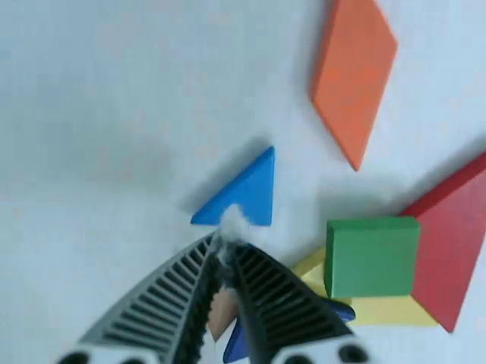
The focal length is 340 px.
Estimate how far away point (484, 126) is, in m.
0.133
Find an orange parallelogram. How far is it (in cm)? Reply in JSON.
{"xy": [355, 76], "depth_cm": 12.4}
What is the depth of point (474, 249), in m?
0.147
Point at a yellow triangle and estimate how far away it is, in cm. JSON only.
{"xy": [380, 309], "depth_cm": 15.8}
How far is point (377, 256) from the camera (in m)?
0.137
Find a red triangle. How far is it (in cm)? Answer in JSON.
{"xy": [449, 243], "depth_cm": 14.5}
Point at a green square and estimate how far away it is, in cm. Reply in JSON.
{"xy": [371, 257], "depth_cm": 13.7}
